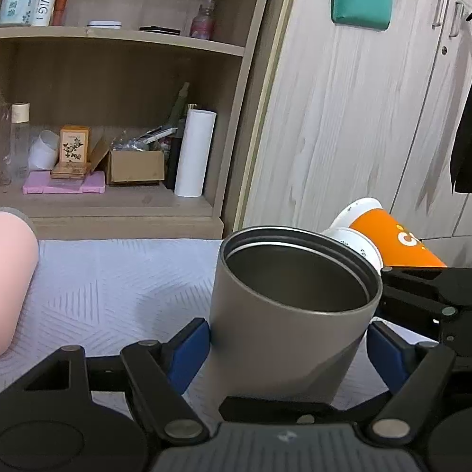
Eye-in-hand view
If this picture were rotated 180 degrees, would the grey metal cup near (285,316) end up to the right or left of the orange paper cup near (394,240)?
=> Right
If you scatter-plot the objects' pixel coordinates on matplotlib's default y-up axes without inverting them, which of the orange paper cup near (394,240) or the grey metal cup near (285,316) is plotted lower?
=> The orange paper cup
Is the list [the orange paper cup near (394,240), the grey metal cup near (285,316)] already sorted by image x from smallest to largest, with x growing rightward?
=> No
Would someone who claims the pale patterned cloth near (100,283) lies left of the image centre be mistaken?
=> No
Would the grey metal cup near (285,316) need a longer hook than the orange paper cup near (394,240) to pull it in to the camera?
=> No
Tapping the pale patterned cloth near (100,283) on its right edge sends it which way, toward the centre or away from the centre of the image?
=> Away from the centre
